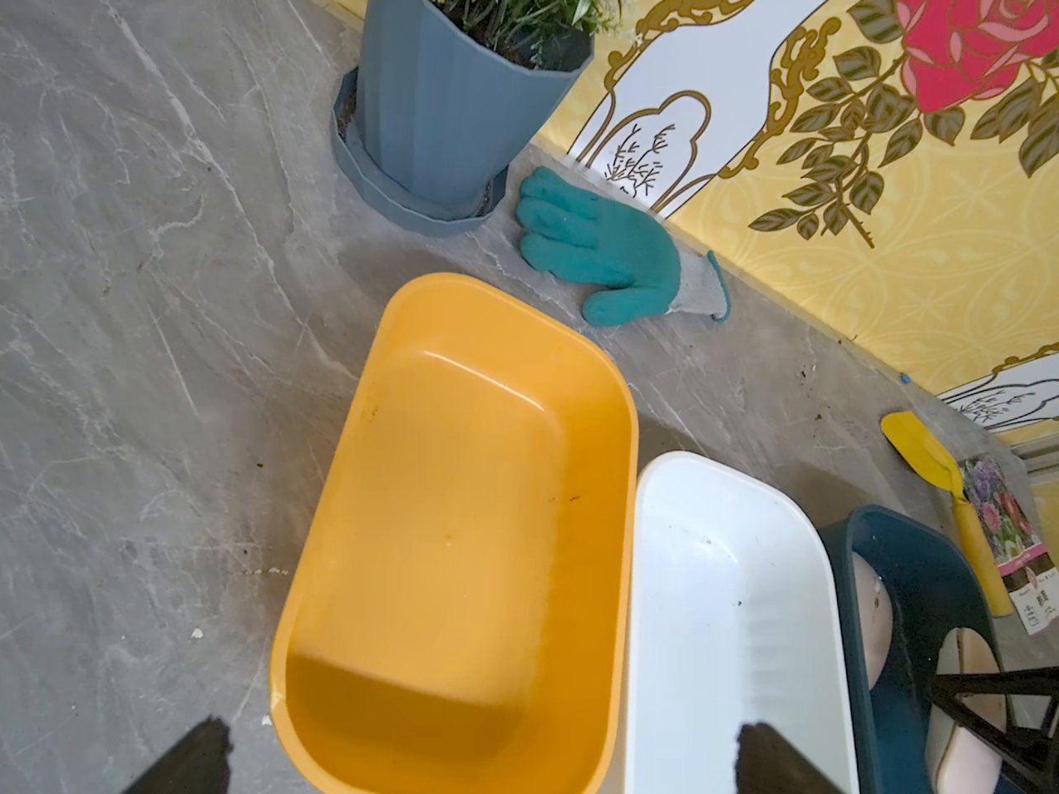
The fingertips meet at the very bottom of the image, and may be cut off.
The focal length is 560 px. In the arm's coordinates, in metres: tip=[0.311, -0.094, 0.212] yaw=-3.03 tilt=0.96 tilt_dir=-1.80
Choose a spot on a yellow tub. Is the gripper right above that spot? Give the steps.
Yellow tub: pixel (450, 635)
Spot straight below the gripper: (309, 725)
Offset right in the image ~ 0.083 m
Offset up in the image ~ 0.040 m
Image right, in the arm's axes = (cos(yaw), sin(yaw)) = (cos(-3.03), sin(-3.03)) = (-0.994, -0.111)
Image up, in the arm's axes = (-sin(yaw), cos(yaw)) = (0.111, -0.994)
Move = offset right * image right + offset up * image up = 0.083 * (-0.994, -0.111) + 0.040 * (0.111, -0.994) = (-0.078, -0.049) m
Goal = tip + move = (0.311, -0.094) + (-0.078, -0.049) = (0.233, -0.143) m
Length of the move = sqrt((-0.078)**2 + (-0.049)**2) = 0.092 m
Lined up (within 0.02 m)? 0.092 >= 0.02, so no
